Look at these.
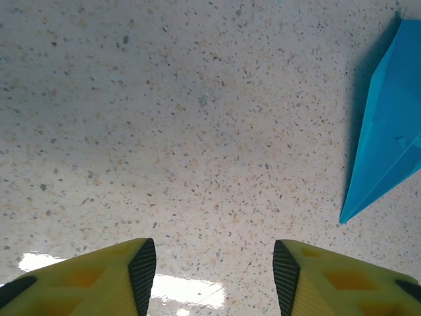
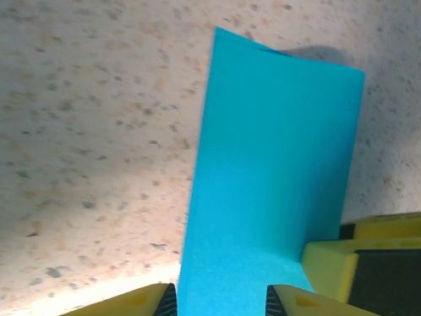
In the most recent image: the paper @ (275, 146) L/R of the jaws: Right
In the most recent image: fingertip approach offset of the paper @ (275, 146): 3.3 inches
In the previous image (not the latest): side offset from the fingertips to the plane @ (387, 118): 5.9 inches right
